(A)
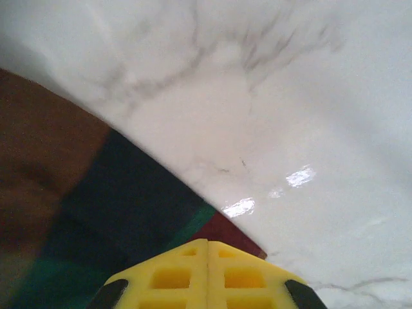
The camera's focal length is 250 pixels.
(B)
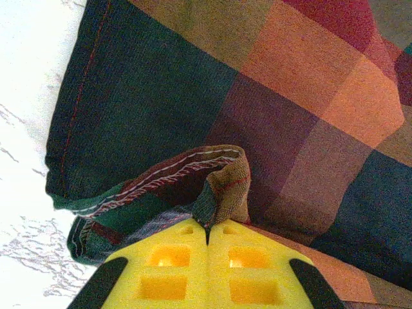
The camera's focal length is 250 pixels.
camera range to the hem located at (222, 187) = 10 centimeters.
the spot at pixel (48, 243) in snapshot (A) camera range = 13 centimeters.
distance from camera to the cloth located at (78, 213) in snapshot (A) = 14 centimeters.
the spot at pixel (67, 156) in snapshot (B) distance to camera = 12 centimeters.
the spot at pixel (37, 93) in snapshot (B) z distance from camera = 12 centimeters.
